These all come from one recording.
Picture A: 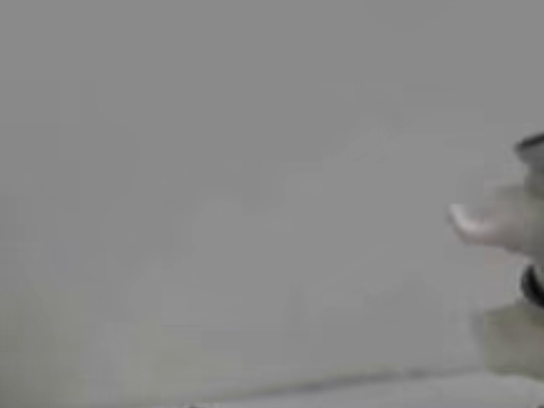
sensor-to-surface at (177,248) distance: 74.0 cm
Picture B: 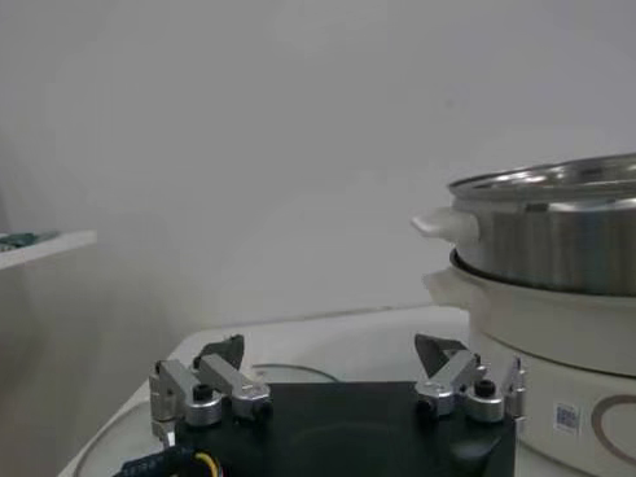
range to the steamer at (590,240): 26.8 cm
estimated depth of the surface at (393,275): 72.7 cm
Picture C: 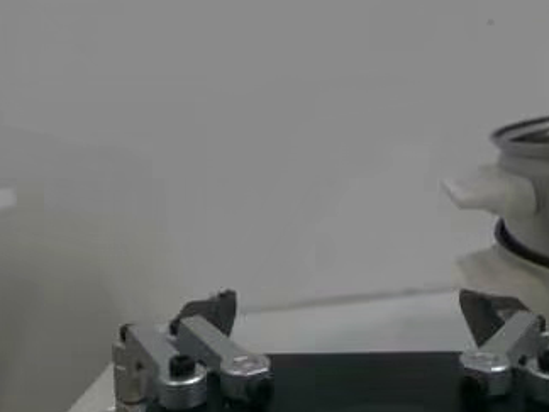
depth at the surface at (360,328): 63.7 cm
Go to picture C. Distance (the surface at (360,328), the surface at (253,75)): 32.5 cm
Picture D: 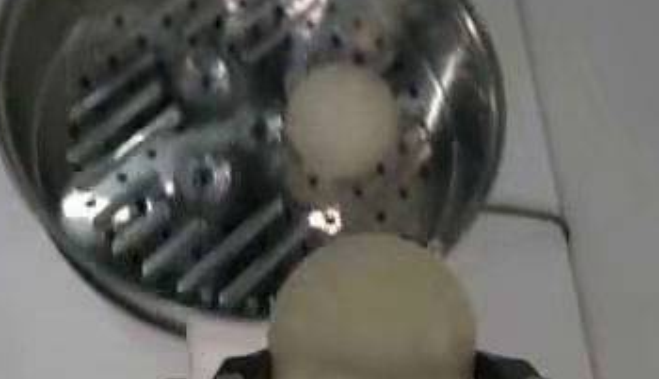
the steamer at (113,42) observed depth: 43.3 cm
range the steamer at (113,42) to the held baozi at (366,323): 30.5 cm
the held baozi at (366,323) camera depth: 22.2 cm
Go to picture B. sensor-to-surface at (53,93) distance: 69.9 cm
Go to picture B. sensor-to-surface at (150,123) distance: 70.0 cm
